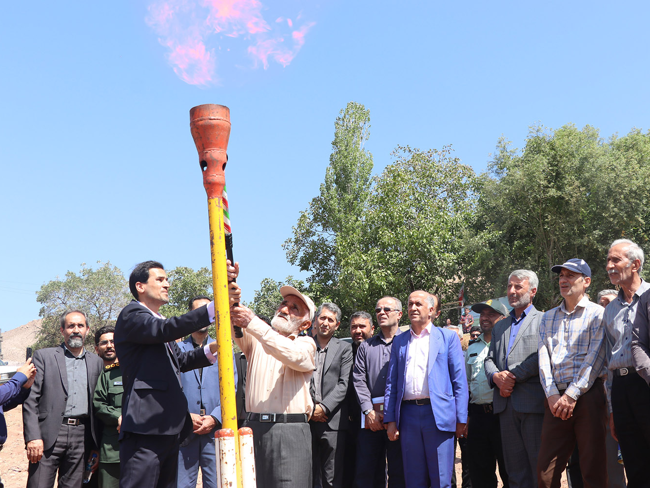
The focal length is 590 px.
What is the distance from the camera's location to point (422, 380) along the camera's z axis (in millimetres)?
6347

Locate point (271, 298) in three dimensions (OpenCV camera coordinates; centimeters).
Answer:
(-394, 403, 4372)

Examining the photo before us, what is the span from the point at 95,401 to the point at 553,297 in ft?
88.6

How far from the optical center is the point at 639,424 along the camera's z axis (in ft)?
17.1

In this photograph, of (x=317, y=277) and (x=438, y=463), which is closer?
(x=438, y=463)

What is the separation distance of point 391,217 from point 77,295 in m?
41.4

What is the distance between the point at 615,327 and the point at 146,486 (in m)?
4.31

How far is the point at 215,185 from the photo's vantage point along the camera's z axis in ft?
12.5

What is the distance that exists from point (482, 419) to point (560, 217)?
86.9 ft

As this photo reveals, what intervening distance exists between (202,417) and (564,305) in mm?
4146

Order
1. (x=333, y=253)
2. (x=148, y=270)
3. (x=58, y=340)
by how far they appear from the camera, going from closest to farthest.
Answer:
(x=148, y=270), (x=333, y=253), (x=58, y=340)

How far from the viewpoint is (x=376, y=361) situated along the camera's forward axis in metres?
7.28

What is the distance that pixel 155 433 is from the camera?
429cm

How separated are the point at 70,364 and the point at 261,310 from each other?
36571mm

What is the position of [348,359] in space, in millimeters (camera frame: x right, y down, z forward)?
(302, 1487, 7619)

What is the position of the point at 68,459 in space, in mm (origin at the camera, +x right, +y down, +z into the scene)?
(-2724, 2286, 6254)

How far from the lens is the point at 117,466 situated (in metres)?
6.34

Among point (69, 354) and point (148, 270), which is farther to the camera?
point (69, 354)

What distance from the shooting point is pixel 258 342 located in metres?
5.34

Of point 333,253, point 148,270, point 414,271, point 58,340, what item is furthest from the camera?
point 58,340

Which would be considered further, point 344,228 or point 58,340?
point 58,340

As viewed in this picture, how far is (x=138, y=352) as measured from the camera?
4.51 meters

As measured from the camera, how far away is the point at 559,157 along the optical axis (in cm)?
3132
